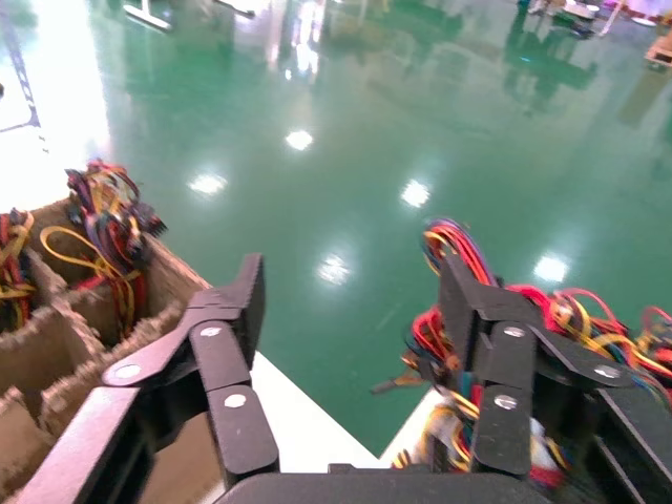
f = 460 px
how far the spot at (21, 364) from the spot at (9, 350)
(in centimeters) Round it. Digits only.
2
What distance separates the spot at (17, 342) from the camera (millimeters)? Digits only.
381
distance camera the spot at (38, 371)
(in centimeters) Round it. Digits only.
41
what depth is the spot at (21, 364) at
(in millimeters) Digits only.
391
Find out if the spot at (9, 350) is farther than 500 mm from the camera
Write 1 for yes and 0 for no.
0
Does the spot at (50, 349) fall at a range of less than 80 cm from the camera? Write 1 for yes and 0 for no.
1
